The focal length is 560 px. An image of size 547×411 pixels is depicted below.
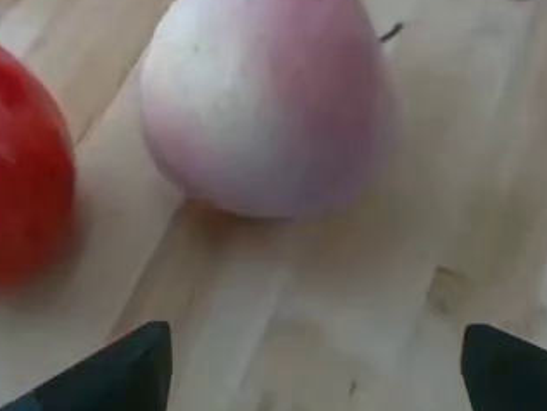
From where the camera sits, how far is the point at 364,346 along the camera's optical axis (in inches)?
6.57

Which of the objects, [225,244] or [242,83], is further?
[225,244]

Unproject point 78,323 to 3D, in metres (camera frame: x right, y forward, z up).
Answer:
(-0.057, 0.161, -0.035)

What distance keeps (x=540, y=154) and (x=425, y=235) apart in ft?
0.19

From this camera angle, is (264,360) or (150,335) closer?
(150,335)

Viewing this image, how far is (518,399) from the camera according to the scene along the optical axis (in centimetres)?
8.4

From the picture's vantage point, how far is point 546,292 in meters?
0.18

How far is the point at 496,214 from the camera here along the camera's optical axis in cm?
19.1

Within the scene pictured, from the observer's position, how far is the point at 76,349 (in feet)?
0.52

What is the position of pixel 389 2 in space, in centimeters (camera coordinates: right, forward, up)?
(4.5, 22.5, 7.9)

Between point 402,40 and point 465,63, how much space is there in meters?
0.03

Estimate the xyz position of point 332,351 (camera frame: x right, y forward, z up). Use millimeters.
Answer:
(18, 165, -44)

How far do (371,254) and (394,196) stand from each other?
0.02 metres

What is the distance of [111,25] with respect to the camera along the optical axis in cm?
20.9

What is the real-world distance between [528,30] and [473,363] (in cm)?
17.4

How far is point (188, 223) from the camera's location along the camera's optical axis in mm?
178

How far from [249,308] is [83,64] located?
105 mm

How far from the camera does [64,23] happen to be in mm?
207

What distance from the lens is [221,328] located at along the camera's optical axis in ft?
0.54

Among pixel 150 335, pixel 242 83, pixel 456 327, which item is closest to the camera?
pixel 150 335

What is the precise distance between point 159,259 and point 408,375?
83mm

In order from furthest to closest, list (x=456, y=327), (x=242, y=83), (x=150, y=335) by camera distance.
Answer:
(x=456, y=327), (x=242, y=83), (x=150, y=335)

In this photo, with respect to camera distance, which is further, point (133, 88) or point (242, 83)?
point (133, 88)
